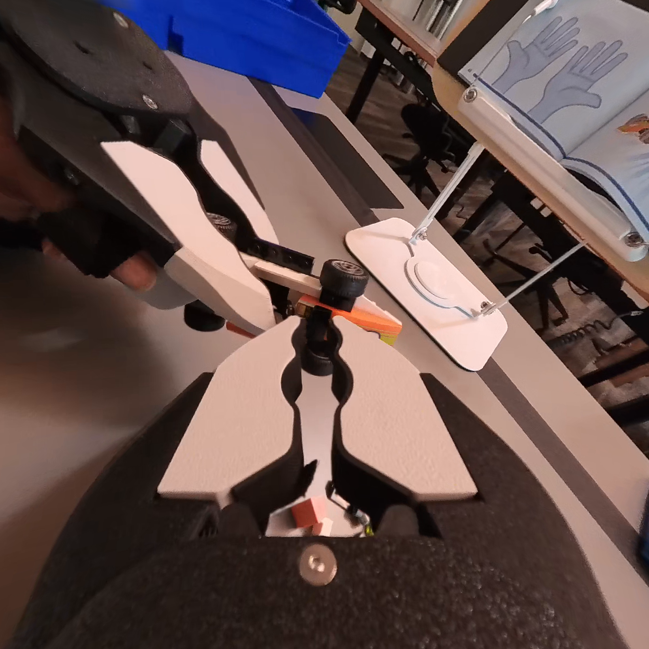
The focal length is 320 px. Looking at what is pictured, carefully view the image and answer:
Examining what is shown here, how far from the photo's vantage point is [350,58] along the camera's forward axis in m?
4.32

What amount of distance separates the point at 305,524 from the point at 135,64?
235 millimetres

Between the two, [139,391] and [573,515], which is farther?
[573,515]

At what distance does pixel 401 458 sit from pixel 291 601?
0.04m

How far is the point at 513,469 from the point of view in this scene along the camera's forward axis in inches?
2.65

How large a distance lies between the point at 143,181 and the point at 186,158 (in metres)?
0.04

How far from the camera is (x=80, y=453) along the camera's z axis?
163mm

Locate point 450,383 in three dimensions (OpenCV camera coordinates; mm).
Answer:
(130, 63, 329)

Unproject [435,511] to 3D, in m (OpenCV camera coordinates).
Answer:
(0.021, 0.036, 0.059)

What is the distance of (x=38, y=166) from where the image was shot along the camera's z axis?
101 mm

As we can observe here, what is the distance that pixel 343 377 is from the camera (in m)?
0.10

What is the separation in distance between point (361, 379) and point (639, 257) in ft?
1.00

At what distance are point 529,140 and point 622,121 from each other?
61mm

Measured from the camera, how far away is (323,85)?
63.6cm

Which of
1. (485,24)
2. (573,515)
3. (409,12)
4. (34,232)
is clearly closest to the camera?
(34,232)

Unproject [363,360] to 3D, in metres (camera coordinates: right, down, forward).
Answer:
(0.012, 0.012, 0.101)

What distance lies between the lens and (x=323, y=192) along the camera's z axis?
17.62 inches

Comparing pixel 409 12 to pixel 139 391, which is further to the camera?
pixel 409 12

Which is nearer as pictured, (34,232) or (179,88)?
(179,88)

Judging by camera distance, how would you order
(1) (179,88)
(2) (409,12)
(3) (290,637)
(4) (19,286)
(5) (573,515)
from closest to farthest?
(3) (290,637)
(1) (179,88)
(4) (19,286)
(5) (573,515)
(2) (409,12)

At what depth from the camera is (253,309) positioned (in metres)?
0.14

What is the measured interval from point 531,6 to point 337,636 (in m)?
0.46

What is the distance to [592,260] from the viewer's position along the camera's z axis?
1.42 metres
